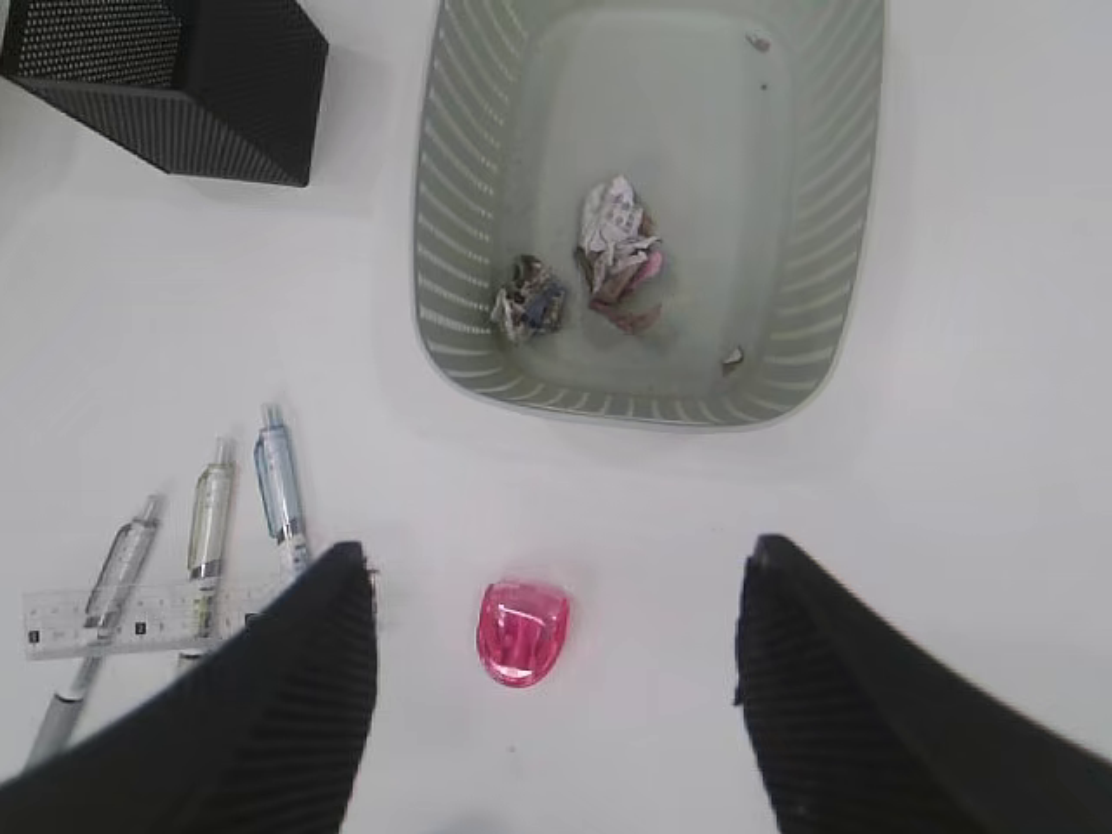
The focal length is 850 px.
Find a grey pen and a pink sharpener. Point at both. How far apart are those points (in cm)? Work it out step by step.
Grey pen: at (132, 542), depth ≈ 38.7 cm
Pink sharpener: at (523, 615), depth ≈ 35.9 cm
Difference across the image ≈ 17.9 cm
Depth difference = 38.7 - 35.9 = 2.8 cm
Total distance = √(difference across the image² + depth difference²) = √(17.9² + 2.8²) = 18.1 cm
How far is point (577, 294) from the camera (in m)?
0.381
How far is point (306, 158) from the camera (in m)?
0.398
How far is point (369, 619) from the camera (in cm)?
11.3
